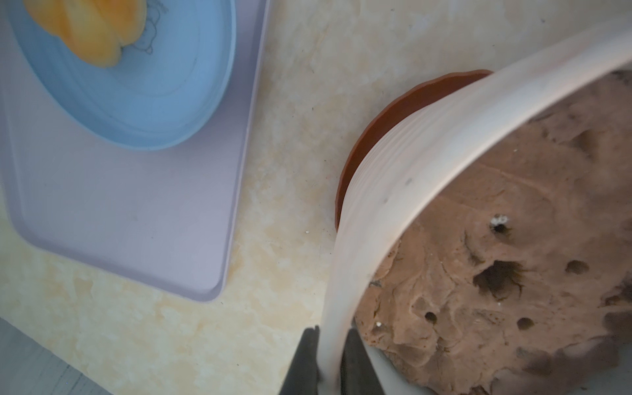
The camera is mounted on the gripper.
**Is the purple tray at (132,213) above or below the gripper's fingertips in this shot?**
Above.

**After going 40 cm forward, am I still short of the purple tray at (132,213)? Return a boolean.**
False

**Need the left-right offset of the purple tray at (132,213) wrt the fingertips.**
0.210 m to the left.

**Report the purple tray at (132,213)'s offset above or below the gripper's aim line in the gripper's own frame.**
0.030 m down.

